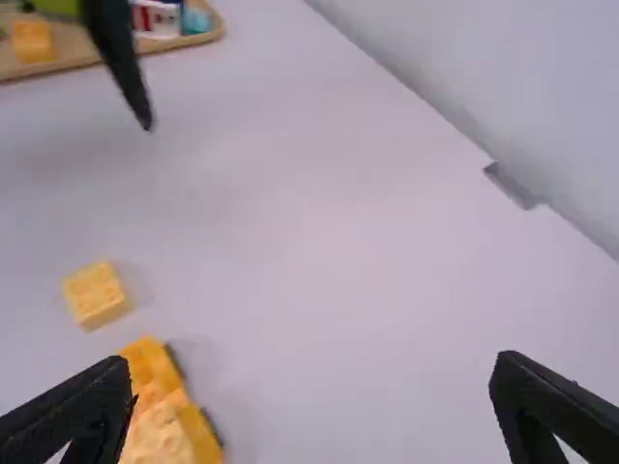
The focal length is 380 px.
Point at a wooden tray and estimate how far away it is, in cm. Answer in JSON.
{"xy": [75, 52], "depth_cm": 42.3}
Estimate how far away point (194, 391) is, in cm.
24.9
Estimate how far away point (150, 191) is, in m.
0.334
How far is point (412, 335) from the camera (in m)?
0.294
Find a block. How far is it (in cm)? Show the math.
Location: (98, 300)
Edge pixels: (82, 269), (107, 322)
Apparent size = sqrt((107 - 82)**2 + (322 - 269)**2) = 59 px
Actual size ~ 4.1 cm
Distance = focal length * actual size / apparent size = 380 * 4.1 / 59 = 26.4 cm
